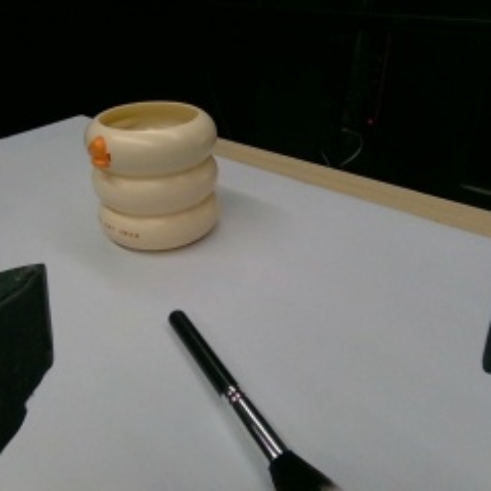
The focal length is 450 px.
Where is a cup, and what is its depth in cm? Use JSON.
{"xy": [148, 138], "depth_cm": 31.0}
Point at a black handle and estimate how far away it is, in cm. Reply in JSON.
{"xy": [221, 379], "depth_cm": 23.7}
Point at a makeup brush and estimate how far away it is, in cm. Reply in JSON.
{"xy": [287, 465], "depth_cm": 19.1}
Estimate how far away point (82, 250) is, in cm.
36.7
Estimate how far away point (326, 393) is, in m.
0.239
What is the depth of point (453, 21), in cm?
94.6
